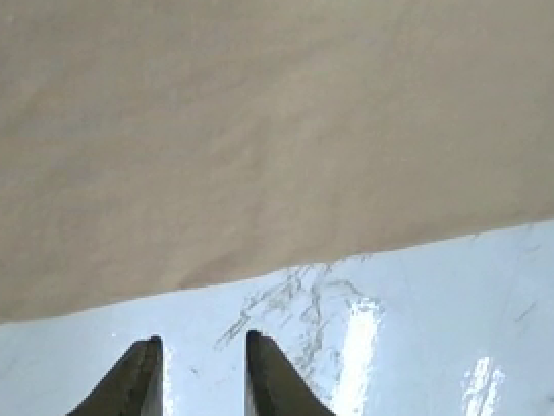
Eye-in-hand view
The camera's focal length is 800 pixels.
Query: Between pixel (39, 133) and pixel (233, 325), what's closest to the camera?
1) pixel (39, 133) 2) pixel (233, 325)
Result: 1)
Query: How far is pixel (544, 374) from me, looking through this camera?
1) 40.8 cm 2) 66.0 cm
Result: 1)
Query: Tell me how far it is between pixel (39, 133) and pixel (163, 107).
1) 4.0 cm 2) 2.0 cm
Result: 1)
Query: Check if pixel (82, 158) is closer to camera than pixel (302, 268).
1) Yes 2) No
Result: 1)
